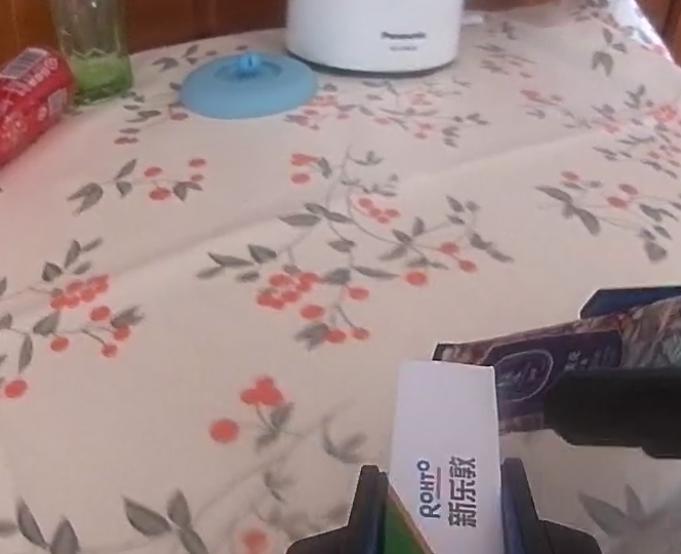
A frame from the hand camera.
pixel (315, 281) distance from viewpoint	27.6 centimeters.
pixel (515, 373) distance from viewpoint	15.6 centimeters.
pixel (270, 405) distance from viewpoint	22.3 centimeters.
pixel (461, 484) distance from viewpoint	10.5 centimeters.
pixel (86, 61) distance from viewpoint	41.1 centimeters.
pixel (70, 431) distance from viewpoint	21.1 centimeters.
